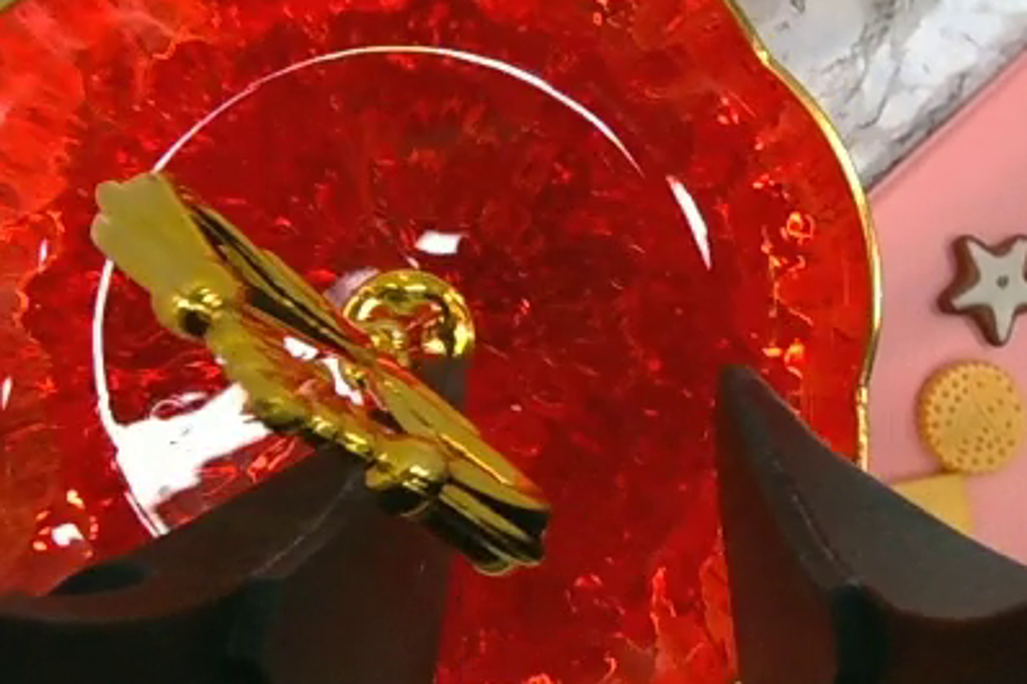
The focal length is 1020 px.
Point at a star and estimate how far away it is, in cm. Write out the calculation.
Position in the image: (994, 290)
Endpoints: (994, 246), (994, 344)
Span in pixels = 344 - 246 = 98 px
Actual span ~ 4.2 cm
Distance = focal length * actual span / span in pixels = 1020 * 4.2 / 98 = 43.7 cm
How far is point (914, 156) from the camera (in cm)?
42.9
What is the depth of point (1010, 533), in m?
0.436
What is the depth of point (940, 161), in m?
0.439
